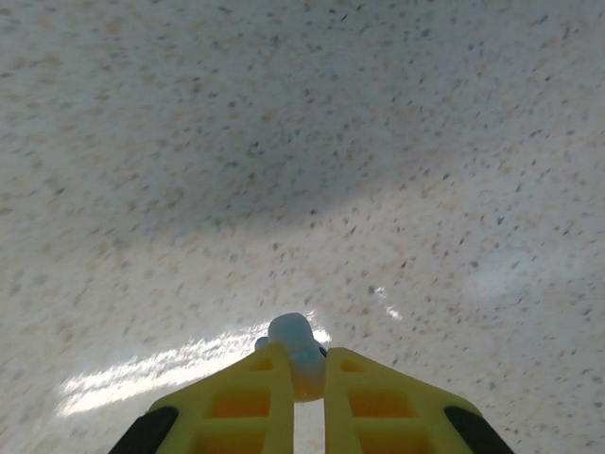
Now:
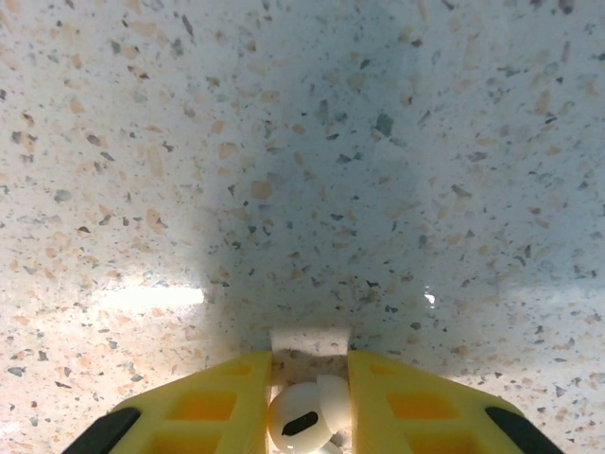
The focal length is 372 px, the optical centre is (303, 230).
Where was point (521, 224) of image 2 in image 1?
[265, 23]
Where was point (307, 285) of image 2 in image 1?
[157, 87]
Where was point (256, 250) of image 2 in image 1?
[119, 68]
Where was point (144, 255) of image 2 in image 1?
[49, 86]
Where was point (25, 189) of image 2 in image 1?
out of view
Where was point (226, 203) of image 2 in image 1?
[94, 40]
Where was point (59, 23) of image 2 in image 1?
out of view
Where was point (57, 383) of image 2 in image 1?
[0, 209]
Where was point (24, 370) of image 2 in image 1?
out of view
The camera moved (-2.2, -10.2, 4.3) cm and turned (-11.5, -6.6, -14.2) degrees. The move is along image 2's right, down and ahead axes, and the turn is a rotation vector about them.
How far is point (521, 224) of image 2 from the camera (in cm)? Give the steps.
Same point in image 1: (265, 23)
Lens distortion: small
With the camera's turn undone = (265, 23) rotated by (11.5, 6.6, 14.2) degrees = (375, -87)
Disparity in y = -87 − 224 = -311 px
Pixels from centre = -87 − 230 = -317 px
Depth = (focal length × move down − pixels from centre × move ahead) / disparity = (372 × (-10.2) − (-317) × 4.3) / (-311) = (-3794.4 − (-1363.1)) / (-311) = -2431.3 / (-311) = 7.8 cm
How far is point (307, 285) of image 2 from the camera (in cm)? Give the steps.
Same point in image 1: (157, 87)
Lens distortion: small
With the camera's turn undone = (157, 87) rotated by (11.5, 6.6, 14.2) degrees = (242, -30)
Disparity in y = -30 − 285 = -315 px
Pixels from centre = -30 − 230 = -260 px
Depth = (focal length × move down − pixels from centre × move ahead) / disparity = (372 × (-10.2) − (-260) × 4.3) / (-315) = (-3794.4 − (-1118)) / (-315) = -2676.4 / (-315) = 8.5 cm
